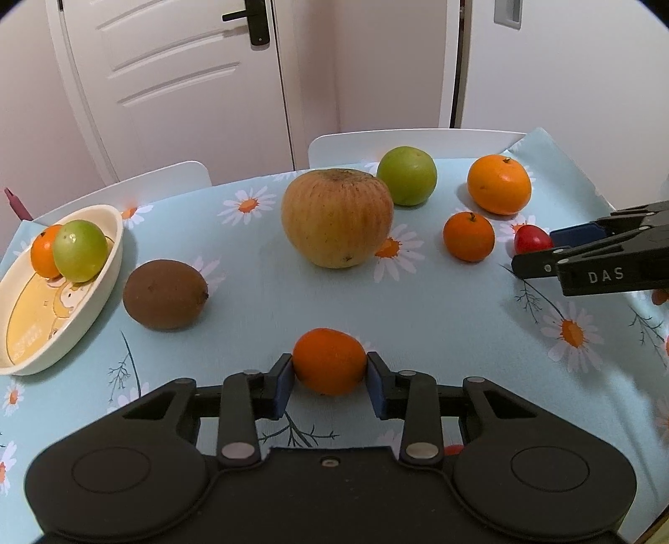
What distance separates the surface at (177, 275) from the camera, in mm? 178 millimetres
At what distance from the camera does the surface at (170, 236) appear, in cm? 25.4 centimetres
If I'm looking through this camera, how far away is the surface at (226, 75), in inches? 33.1 inches
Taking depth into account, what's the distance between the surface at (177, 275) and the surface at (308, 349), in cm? 10.2 centimetres
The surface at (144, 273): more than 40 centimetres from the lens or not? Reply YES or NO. NO
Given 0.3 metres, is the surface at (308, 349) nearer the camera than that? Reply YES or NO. YES
